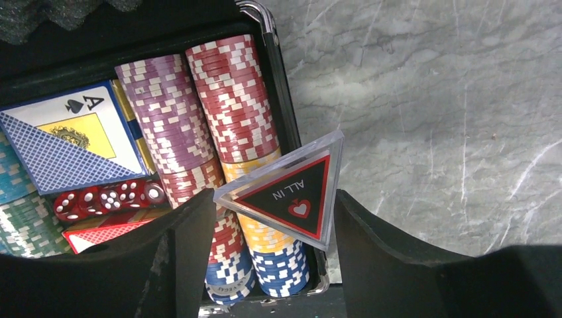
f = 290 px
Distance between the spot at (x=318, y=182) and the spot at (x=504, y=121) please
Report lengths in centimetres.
~15.0 cm

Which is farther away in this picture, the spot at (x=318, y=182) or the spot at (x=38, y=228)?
the spot at (x=38, y=228)

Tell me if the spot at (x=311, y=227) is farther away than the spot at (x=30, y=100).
no

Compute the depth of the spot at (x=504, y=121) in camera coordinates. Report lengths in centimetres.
~19.5 cm

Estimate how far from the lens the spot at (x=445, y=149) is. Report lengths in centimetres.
~20.6 cm

